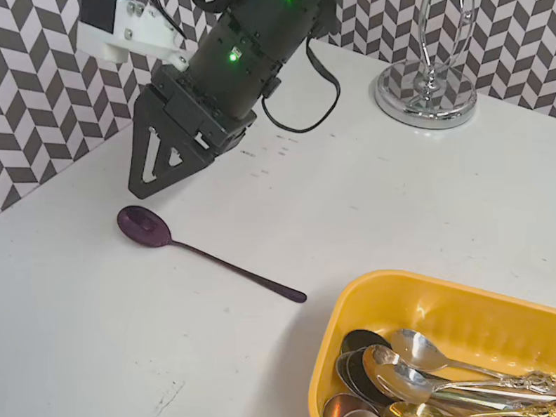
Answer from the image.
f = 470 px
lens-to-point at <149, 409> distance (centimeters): 36.9
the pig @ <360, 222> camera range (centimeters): not visible
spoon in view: yes
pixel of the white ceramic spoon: no white ceramic spoon in view
